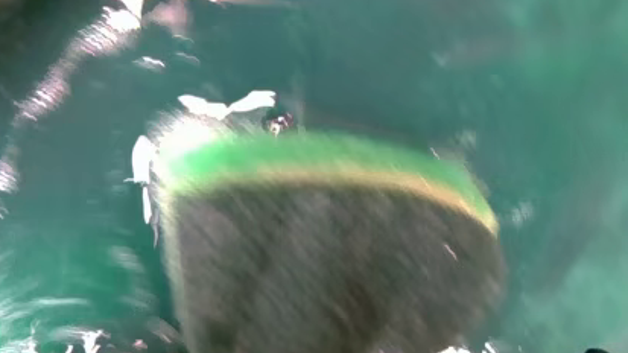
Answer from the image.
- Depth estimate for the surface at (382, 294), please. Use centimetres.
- Roughly 10.1 centimetres
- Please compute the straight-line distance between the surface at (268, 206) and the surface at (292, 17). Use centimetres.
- Roughly 3.4 centimetres
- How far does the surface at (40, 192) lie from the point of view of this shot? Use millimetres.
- Roughly 87 millimetres
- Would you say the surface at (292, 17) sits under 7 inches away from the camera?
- Yes
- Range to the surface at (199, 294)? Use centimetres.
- Roughly 9.4 centimetres
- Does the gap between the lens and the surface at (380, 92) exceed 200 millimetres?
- No
